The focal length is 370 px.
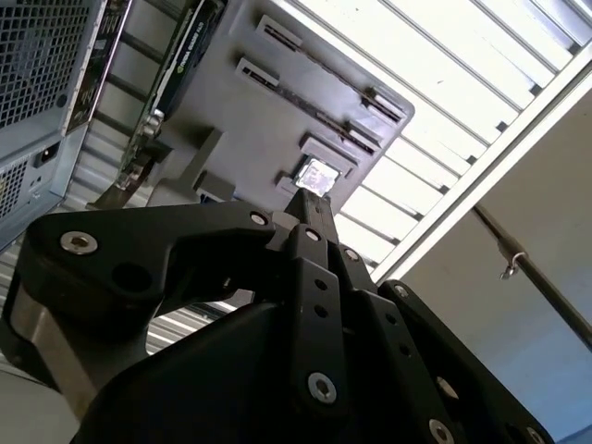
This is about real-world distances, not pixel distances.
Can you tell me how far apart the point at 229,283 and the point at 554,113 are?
373 millimetres

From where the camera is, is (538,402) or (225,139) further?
(538,402)

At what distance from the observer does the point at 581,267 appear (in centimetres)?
147.0

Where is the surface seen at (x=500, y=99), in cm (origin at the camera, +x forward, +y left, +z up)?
(33.7, -19.1, 11.3)

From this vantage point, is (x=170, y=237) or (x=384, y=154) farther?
(x=384, y=154)

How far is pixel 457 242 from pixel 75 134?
53.80 inches

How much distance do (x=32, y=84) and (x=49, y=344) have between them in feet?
0.728

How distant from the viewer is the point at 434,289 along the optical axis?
5.070 feet

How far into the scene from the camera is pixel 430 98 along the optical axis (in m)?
0.336

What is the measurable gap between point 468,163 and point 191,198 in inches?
11.04

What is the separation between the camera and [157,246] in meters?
0.079

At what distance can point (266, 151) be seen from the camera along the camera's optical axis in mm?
355

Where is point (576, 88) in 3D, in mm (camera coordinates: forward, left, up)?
(329, -256, 121)

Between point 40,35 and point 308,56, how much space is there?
0.624 feet

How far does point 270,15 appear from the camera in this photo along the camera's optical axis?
29.4 centimetres

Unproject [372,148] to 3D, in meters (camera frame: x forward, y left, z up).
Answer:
(0.351, -0.074, 0.070)

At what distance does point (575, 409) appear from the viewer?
202.3 centimetres

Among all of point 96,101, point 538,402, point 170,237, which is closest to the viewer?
point 170,237

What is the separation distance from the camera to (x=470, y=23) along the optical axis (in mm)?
304

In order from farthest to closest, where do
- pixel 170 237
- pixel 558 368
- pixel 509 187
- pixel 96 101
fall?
pixel 558 368, pixel 509 187, pixel 96 101, pixel 170 237

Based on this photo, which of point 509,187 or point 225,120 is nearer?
point 225,120

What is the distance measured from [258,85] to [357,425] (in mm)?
302

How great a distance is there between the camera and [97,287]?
63 millimetres
